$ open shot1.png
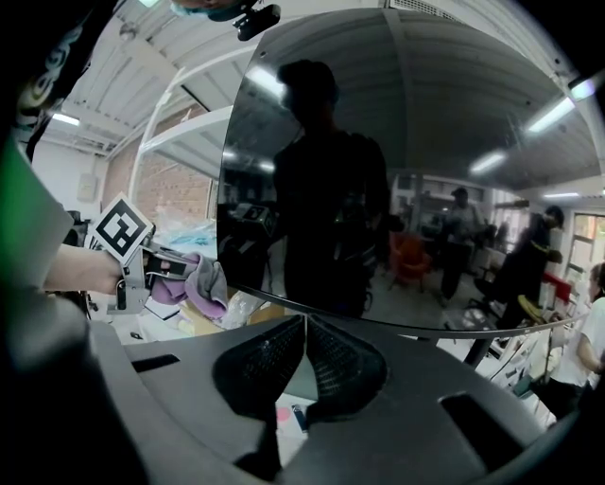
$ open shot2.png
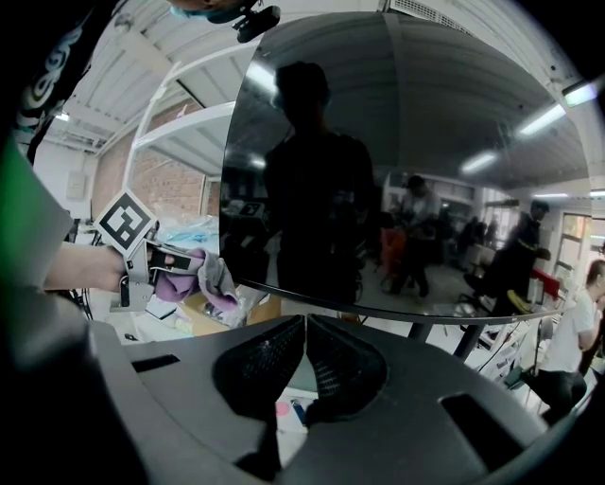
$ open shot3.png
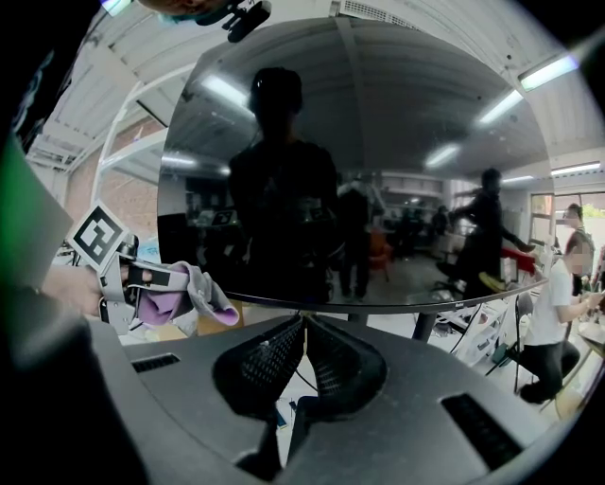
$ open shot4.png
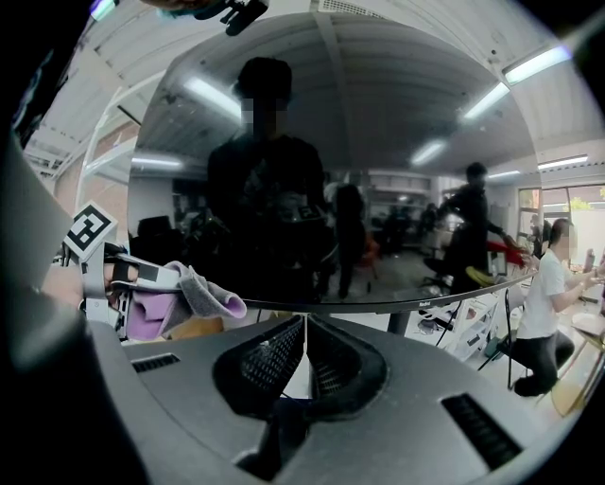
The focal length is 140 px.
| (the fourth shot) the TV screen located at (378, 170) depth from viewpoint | 15 cm |
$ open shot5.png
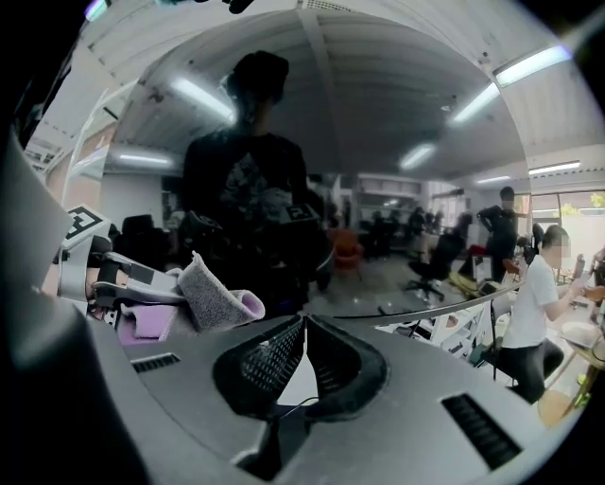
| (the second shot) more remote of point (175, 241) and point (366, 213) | Point (175, 241) |
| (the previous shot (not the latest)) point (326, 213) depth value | 16 cm |
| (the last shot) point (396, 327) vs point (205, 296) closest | Point (205, 296) |
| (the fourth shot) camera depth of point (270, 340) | 7 cm |
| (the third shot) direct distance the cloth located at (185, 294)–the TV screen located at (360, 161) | 31 cm |
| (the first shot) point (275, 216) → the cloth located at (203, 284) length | 16 cm |
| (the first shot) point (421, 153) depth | 12 cm |
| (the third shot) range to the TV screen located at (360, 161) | 16 cm |
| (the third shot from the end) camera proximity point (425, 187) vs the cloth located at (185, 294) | Point (425, 187) |
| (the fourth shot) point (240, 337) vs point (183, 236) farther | Point (183, 236) |
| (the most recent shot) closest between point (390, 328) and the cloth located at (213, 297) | The cloth located at (213, 297) |
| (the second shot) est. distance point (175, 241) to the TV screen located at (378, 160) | 52 cm |
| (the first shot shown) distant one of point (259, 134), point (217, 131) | Point (217, 131) |
